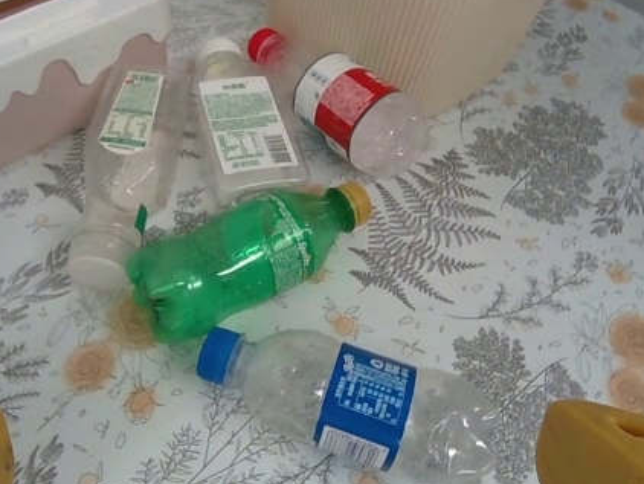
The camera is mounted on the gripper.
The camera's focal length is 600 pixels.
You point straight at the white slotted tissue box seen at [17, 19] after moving 17.2 cm to the left and 1.6 cm up.
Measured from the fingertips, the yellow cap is 30.3 cm away.
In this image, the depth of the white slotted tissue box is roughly 40.6 cm.
